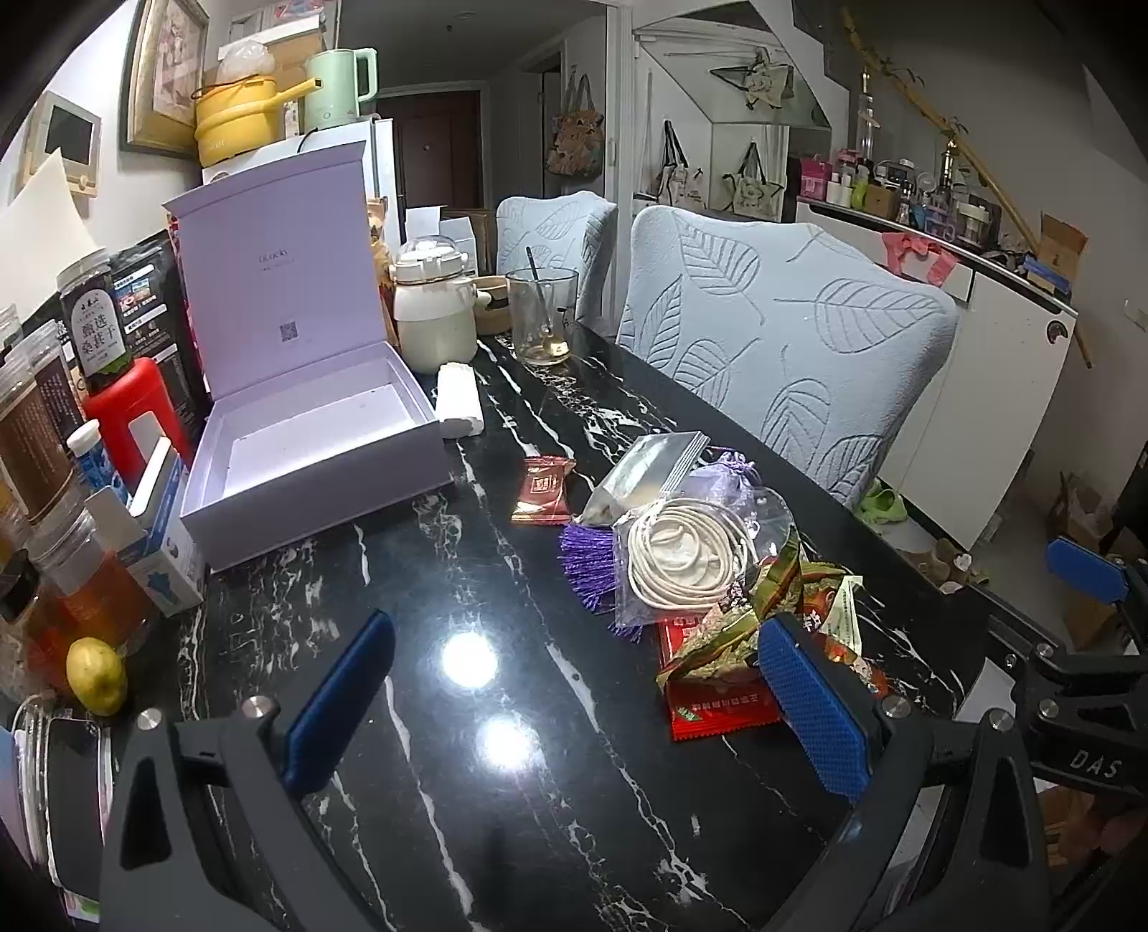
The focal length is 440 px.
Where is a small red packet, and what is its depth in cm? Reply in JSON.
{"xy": [542, 492], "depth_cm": 32.3}
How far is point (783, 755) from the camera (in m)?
0.175
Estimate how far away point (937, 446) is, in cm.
113.6
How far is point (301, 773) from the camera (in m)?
0.054
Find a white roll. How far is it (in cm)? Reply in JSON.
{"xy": [460, 398], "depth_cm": 41.4}
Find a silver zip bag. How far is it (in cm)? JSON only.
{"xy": [646, 467], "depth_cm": 28.0}
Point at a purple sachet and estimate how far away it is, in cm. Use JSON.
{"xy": [725, 477], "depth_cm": 29.3}
